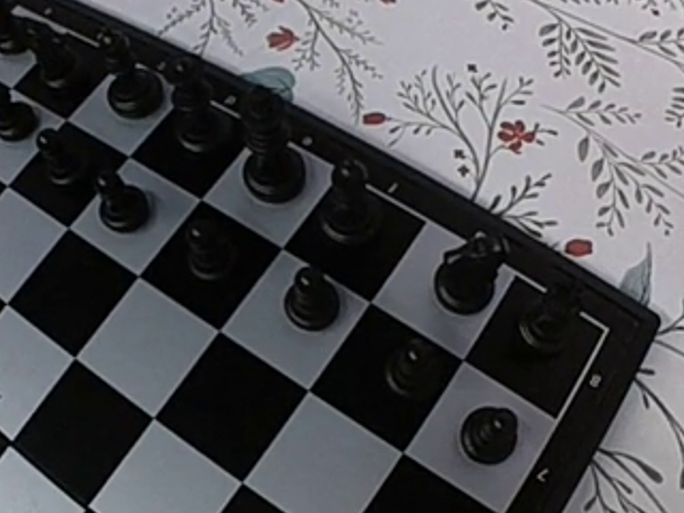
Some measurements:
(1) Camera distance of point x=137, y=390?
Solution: 20.1 centimeters
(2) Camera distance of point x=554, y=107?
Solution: 26.0 centimeters
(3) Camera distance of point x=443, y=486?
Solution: 18.9 centimeters
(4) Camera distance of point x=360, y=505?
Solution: 18.7 centimeters
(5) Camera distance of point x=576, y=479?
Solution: 18.9 centimeters
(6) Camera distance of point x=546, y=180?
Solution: 24.7 centimeters
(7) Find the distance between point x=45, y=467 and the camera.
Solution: 19.1 centimeters
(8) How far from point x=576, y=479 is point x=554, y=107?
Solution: 13.7 centimeters
